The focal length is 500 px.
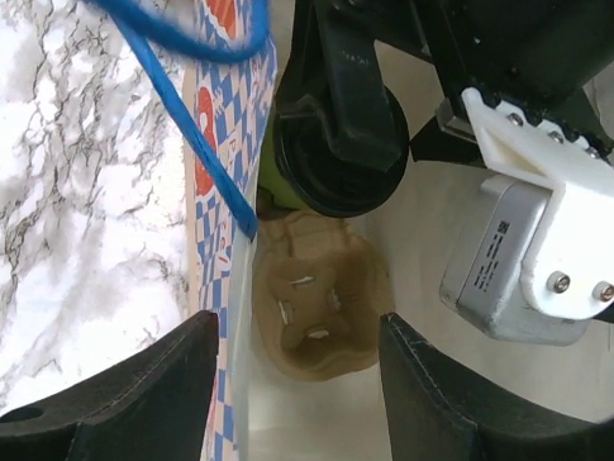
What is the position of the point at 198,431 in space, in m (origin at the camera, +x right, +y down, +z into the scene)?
(-0.027, 0.050, 0.120)

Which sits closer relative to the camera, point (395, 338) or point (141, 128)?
point (395, 338)

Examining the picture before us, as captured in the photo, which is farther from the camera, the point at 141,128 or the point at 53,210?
the point at 141,128

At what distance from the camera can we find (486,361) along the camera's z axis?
430mm

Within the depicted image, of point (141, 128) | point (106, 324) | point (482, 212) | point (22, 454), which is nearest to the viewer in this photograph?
point (22, 454)

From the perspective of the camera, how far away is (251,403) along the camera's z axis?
37.9cm

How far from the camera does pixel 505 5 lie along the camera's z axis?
0.529 ft

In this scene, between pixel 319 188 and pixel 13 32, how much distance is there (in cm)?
28.2

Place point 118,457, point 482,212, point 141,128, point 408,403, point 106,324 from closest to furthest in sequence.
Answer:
point 118,457 < point 408,403 < point 482,212 < point 106,324 < point 141,128

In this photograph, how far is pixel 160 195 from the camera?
0.392 metres

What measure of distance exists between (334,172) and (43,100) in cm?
24.6

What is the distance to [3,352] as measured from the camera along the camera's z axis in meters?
0.343

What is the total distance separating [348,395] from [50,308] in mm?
238

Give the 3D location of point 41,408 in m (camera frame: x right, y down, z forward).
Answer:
(-0.043, 0.029, 0.079)

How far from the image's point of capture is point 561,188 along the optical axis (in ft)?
0.409

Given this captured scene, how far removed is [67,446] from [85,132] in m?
0.370

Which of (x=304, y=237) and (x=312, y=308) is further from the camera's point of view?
(x=312, y=308)

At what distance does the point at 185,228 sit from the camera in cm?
39.2

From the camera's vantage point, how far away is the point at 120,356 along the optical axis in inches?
14.26

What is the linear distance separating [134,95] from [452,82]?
0.309 m

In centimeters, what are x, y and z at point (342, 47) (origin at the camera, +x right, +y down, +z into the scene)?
(1.2, -6.1, 17.0)

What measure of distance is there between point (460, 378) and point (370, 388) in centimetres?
33.2

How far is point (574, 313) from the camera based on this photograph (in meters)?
0.131
